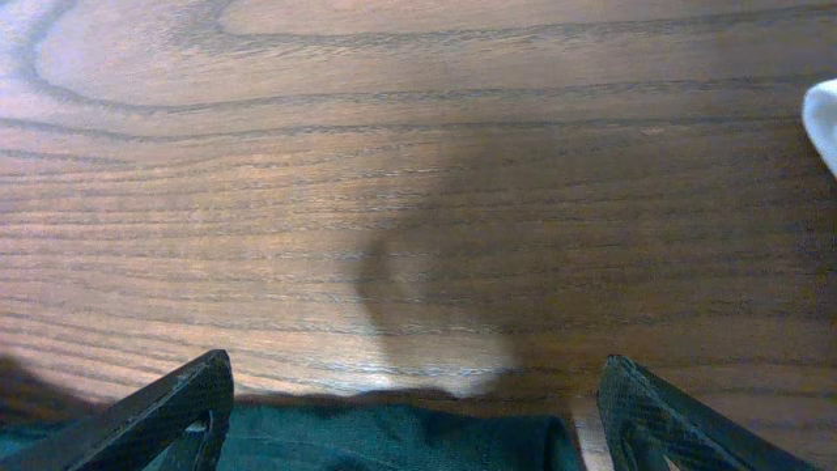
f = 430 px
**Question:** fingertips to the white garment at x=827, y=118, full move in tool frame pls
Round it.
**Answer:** right: 4 in / up: 2 in / forward: 1 in

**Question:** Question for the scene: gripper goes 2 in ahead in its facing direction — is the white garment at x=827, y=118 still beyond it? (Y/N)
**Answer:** N

